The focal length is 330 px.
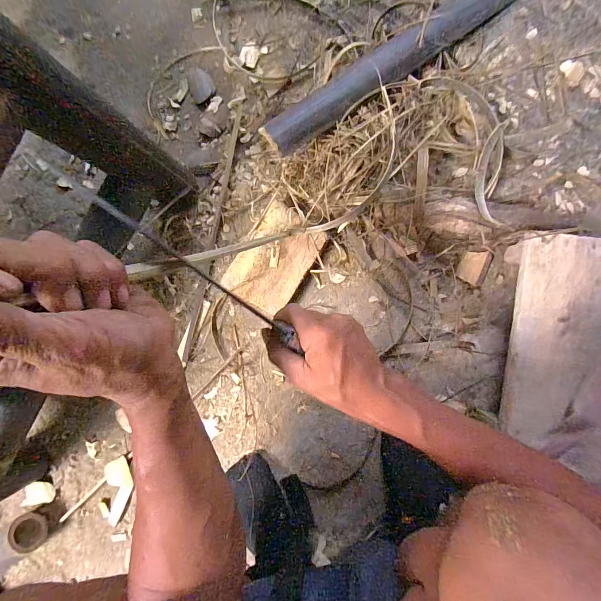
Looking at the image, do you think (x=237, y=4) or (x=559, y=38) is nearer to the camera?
(x=559, y=38)

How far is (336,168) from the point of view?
50.6 cm

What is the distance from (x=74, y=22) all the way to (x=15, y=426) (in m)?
0.737

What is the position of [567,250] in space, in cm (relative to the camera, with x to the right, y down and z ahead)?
(34.6, -6.5, 42.9)

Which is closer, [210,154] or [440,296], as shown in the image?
[440,296]

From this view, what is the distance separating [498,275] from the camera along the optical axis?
0.515 metres

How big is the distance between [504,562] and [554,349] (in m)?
0.357

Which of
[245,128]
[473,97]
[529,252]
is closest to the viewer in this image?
[529,252]

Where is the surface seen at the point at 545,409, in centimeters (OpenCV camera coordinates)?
(29.8, 13.3, 40.3)

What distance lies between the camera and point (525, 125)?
52.1 cm

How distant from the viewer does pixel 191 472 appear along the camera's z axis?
0.782 ft

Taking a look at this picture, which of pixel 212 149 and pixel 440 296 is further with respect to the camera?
pixel 212 149

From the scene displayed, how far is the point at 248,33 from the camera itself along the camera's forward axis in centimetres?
59.7

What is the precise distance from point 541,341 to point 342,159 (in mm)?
370

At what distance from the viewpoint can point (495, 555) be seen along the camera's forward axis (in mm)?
154

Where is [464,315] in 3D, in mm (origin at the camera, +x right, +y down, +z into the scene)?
(260, 24, 527)

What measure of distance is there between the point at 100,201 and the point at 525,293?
593mm

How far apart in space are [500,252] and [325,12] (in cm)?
49.3

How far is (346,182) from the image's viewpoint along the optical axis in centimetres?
51.2

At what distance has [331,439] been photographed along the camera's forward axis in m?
0.553

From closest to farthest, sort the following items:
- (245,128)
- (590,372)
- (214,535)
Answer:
(214,535)
(590,372)
(245,128)

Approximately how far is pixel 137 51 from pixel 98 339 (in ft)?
2.304

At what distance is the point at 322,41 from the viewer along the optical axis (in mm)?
569
